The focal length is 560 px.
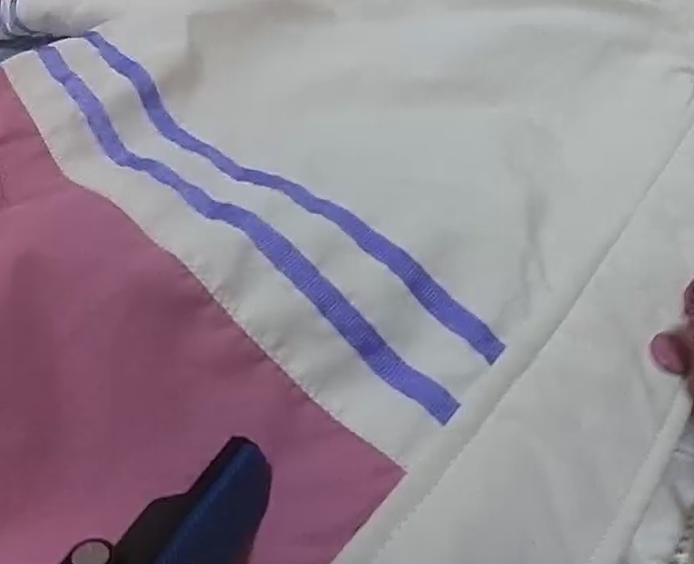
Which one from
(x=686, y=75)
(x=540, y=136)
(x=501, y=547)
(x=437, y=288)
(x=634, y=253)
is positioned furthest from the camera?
(x=686, y=75)

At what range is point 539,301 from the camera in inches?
5.92

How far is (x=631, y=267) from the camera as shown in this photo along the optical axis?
167 mm

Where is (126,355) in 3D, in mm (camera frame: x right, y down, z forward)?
(-51, 16, 119)

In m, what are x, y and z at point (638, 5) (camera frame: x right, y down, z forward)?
(0.160, -0.164, 0.264)

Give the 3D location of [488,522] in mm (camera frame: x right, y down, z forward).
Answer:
(30, 54, 115)

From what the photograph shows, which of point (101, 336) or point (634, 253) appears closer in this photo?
point (101, 336)

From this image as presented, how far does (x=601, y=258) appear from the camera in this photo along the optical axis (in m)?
0.167

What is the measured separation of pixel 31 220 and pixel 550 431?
0.474 ft

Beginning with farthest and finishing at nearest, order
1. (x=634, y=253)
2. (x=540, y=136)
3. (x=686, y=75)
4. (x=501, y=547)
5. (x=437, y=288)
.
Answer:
(x=686, y=75)
(x=540, y=136)
(x=634, y=253)
(x=437, y=288)
(x=501, y=547)

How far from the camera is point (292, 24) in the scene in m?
0.221

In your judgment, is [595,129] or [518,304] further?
[595,129]

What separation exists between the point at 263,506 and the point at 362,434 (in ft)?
0.091

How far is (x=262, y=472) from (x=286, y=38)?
176 mm

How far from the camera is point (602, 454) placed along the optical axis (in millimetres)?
128

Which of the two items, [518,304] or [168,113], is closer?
[518,304]

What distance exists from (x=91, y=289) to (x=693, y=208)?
210mm

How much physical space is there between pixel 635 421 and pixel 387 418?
70 millimetres

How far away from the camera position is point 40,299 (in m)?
0.116

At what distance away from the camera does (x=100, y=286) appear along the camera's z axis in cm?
12.2

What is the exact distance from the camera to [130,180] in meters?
0.152

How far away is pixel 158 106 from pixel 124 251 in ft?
0.247

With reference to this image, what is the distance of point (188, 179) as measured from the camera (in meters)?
0.156
